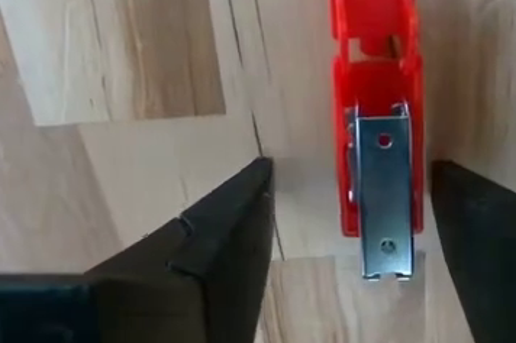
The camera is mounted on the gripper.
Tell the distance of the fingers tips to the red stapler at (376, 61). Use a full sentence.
Measured at the fingertips, my distance to the red stapler at (376, 61) is 34 mm.
